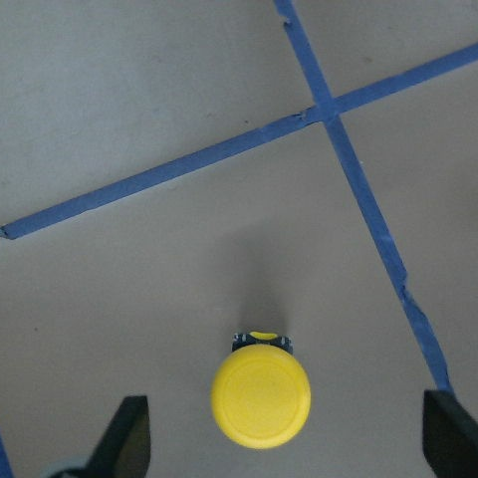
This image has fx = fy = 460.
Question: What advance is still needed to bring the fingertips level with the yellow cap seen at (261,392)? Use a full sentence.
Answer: The remaining forward travel before the fingers are even with the yellow cap seen at (261,392) is 2.0 centimeters.

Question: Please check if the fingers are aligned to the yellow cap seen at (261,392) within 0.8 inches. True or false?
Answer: True.

